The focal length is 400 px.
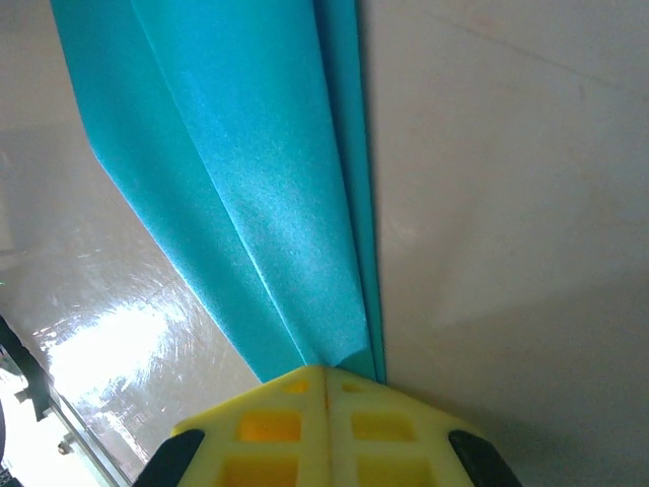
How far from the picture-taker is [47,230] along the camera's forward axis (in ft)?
0.568

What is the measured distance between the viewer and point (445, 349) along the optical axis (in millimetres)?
72

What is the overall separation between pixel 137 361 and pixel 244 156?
125mm

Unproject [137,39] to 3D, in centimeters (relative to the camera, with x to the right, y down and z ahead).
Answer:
(-4.1, -4.6, 8.8)

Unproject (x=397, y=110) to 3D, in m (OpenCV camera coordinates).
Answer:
(0.012, -0.021, 0.062)

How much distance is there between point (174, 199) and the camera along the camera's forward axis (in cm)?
10.0

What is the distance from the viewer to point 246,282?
0.317ft

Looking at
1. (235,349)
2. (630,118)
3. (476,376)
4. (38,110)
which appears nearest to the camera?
(630,118)

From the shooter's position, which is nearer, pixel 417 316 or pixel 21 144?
pixel 417 316

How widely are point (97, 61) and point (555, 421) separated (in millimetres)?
125

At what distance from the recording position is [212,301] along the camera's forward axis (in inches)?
4.14

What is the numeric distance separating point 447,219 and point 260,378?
7.0cm

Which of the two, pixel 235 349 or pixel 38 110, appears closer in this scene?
pixel 235 349

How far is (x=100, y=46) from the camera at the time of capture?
3.78 inches

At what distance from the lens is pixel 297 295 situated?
0.280 feet

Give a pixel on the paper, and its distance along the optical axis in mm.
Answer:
[253,204], 81 mm

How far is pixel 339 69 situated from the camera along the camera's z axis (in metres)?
0.062

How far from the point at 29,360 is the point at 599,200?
34.9cm
